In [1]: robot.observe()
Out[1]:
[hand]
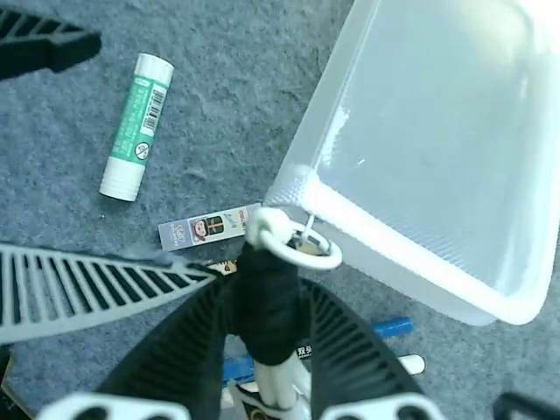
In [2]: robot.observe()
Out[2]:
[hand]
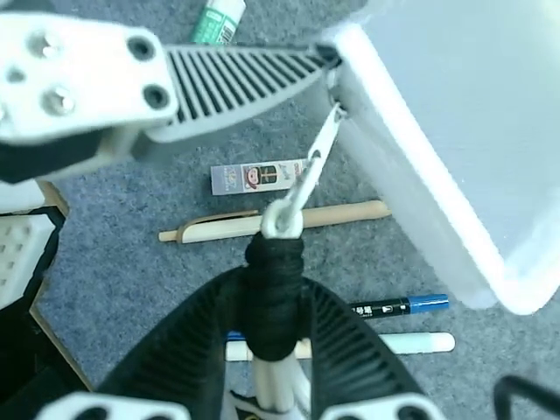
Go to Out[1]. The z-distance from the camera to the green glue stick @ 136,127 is 0.22 metres.
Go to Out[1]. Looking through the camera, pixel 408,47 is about 0.25 metres away.
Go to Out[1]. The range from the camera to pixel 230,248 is 0.24 metres.
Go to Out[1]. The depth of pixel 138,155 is 0.22 metres.
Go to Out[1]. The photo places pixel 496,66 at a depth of 0.25 metres.
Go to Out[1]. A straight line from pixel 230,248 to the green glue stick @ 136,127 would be 0.09 metres long.
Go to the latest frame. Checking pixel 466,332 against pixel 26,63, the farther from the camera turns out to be pixel 466,332.
